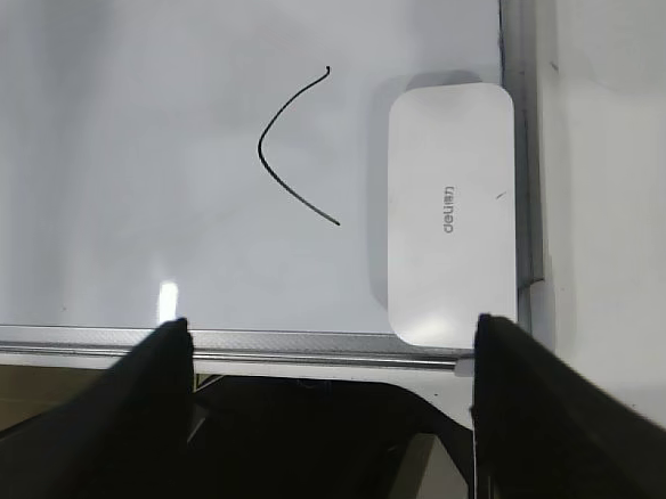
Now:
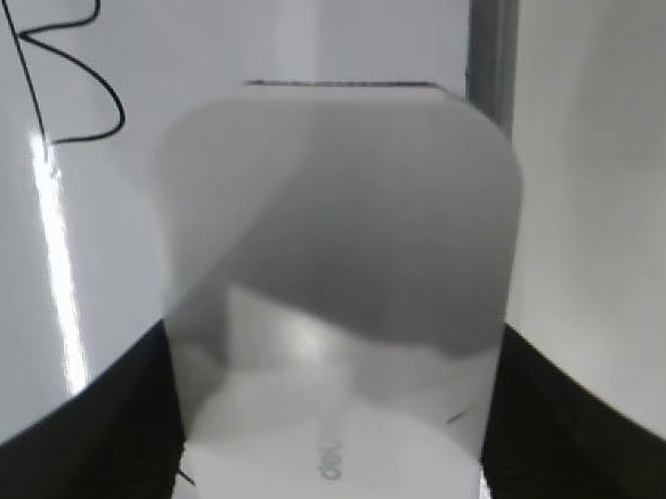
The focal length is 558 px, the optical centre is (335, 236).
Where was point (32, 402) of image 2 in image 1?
[172, 137]
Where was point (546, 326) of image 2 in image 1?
[578, 36]
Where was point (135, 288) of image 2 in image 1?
[259, 35]
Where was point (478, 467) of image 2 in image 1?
moved
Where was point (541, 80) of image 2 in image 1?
out of view
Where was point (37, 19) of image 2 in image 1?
out of view
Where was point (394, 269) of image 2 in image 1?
out of view
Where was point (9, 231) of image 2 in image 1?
[183, 5]
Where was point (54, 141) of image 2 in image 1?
out of view
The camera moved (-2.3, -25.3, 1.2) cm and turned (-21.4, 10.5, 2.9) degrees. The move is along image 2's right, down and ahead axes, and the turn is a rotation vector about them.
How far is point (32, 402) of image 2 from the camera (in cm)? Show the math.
Same point in image 1: (172, 137)
Lens distortion: small
Without the rotation = (172, 137) rotated by (21.4, -10.5, -2.9) degrees = (2, -112)
Parallax in y = -112 - 402 = -514 px
Pixels from centre = -112 - 236 = -348 px
Depth = (focal length * move down - pixels from centre * move ahead) / parallax = (558 * (-25.3) - (-348) * 1.2) / (-514) = (-14117.4 - (-417.6)) / (-514) = -13699.8 / (-514) = 26.7 cm
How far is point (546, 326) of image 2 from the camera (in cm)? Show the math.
Same point in image 1: (578, 36)
Lens distortion: small
Without the rotation = (578, 36) rotated by (21.4, -10.5, -2.9) degrees = (488, -238)
Parallax in y = -238 - 326 = -564 px
Pixels from centre = -238 - 236 = -474 px
Depth = (focal length * move down - pixels from centre * move ahead) / parallax = (558 * (-25.3) - (-474) * 1.2) / (-564) = (-14117.4 - (-568.8)) / (-564) = -13548.6 / (-564) = 24.0 cm
